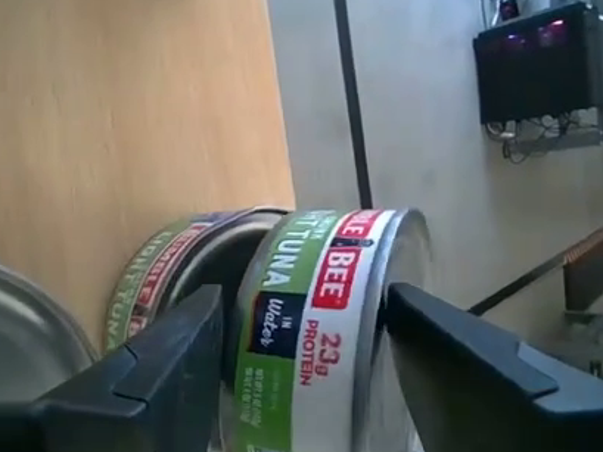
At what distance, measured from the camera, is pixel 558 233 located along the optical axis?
129.22 inches

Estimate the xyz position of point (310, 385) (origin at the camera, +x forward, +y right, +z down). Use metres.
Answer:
(0.094, 0.002, 0.031)

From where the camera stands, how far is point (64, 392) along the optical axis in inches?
2.32

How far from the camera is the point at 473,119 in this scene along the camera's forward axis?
2507mm

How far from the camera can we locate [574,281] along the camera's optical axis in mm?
3454

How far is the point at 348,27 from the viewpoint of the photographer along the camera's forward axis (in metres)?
1.845

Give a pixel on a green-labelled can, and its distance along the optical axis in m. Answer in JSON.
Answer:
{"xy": [325, 354], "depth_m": 0.095}

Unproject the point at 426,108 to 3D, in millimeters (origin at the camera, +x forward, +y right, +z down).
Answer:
(2199, 560, -532)

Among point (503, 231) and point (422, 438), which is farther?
point (503, 231)

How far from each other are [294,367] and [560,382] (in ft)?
0.156

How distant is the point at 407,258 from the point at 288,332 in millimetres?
37

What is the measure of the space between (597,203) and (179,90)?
439.7 centimetres

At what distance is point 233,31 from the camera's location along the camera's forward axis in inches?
7.25

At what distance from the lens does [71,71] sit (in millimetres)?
140

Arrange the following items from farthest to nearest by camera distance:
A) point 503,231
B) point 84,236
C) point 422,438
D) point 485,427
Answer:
point 503,231, point 84,236, point 422,438, point 485,427

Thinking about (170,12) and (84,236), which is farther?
(170,12)

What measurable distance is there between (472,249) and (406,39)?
106.9 centimetres

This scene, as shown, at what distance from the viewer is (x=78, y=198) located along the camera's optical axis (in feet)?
0.462
